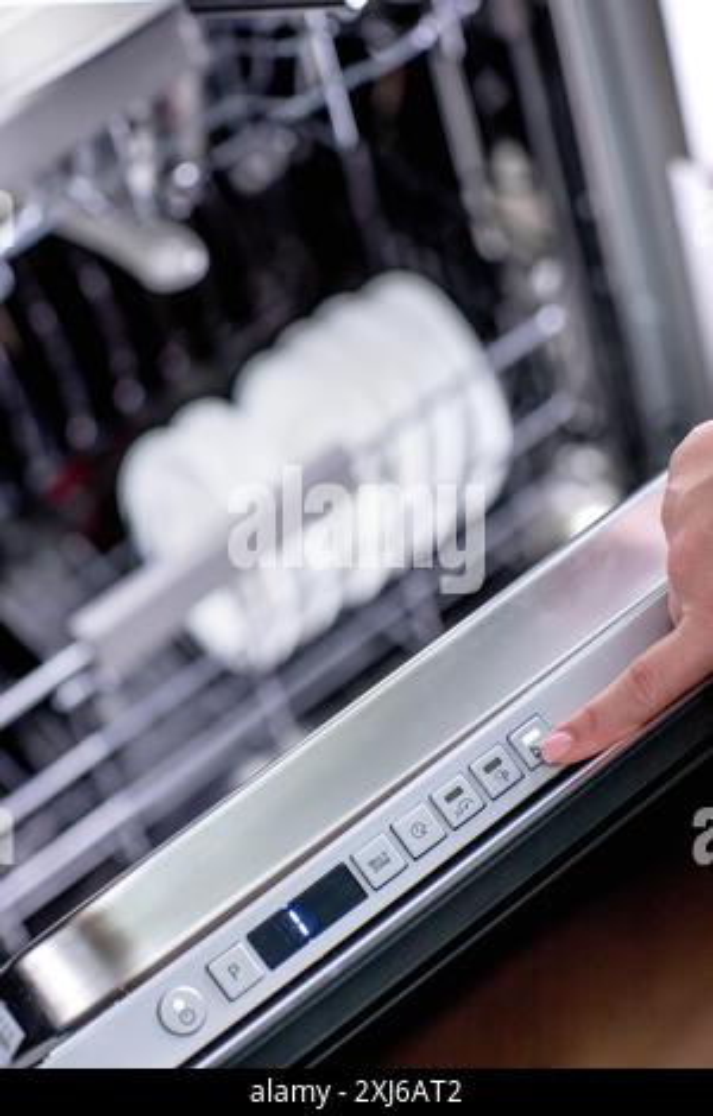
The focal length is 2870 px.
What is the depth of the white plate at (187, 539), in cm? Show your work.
Opposite edges: (174, 422), (174, 635)
True size: about 13.0 cm
Apparent size = 635 - 422 = 213 px
Distance from the camera = focal length * true size / apparent size = 2870 * 13.0 / 213 = 175.2 cm
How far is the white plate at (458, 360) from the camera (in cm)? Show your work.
Opposite edges: (382, 275), (498, 495)
True size: about 15.2 cm
Apparent size = sqrt((498 - 382)^2 + (495 - 275)^2) = 249 px
Distance from the camera = focal length * true size / apparent size = 2870 * 15.2 / 249 = 175.2 cm
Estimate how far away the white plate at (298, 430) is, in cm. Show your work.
Opposite edges: (279, 340), (352, 605)
True size: about 16.9 cm
Apparent size = sqrt((352 - 279)^2 + (605 - 340)^2) = 275 px
Distance from the camera = focal length * true size / apparent size = 2870 * 16.9 / 275 = 176.4 cm
